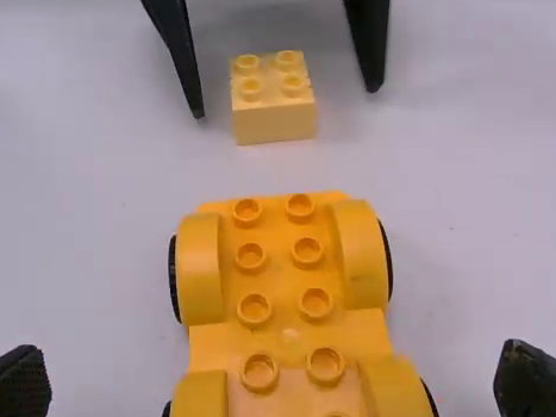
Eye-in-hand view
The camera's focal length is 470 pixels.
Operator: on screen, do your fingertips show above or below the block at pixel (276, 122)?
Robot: below
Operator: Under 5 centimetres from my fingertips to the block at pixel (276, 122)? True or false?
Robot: false
